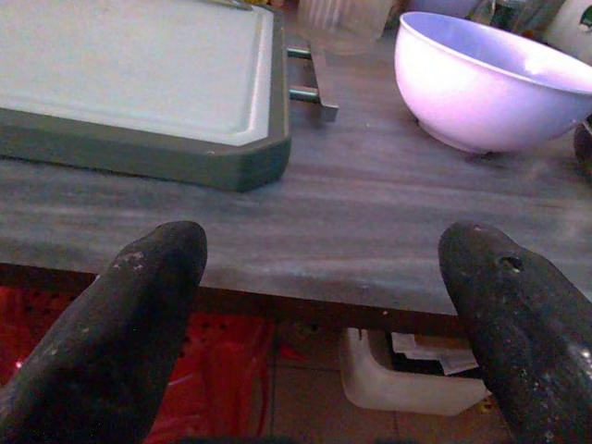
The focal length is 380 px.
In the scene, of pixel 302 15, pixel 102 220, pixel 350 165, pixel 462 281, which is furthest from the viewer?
pixel 302 15

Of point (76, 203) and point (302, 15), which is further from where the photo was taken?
point (302, 15)

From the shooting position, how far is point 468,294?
0.278 ft

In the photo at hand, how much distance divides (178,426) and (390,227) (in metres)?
0.407

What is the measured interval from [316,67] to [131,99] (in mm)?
152

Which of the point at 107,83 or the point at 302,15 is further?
the point at 302,15

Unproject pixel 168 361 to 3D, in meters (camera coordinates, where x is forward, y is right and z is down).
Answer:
(0.075, -0.026, 0.027)

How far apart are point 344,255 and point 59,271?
0.358ft

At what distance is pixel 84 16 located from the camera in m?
0.244

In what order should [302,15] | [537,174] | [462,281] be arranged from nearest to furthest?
[462,281], [537,174], [302,15]

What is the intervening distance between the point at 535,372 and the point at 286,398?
0.845 meters

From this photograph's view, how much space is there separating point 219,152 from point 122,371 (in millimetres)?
117

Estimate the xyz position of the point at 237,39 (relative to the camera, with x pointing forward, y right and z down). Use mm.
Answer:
(277, -47, -136)

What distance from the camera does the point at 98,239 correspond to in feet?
0.466

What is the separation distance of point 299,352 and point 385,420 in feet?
0.791

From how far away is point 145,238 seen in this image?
0.275 ft

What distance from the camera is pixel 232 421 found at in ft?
1.687

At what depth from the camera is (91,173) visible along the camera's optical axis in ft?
0.533

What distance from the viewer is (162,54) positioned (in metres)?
0.227

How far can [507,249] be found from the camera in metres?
0.082

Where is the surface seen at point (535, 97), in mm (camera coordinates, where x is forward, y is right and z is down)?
(215, 135, -72)

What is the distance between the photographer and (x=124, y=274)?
6.9 cm

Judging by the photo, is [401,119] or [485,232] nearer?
[485,232]
